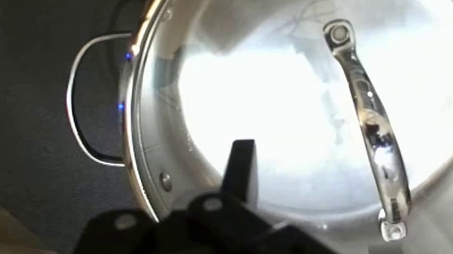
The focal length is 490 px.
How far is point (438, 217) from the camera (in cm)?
37.5
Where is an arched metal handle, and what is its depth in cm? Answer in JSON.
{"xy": [374, 131], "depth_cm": 20.6}
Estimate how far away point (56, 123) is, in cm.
36.7
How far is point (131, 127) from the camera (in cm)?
25.8
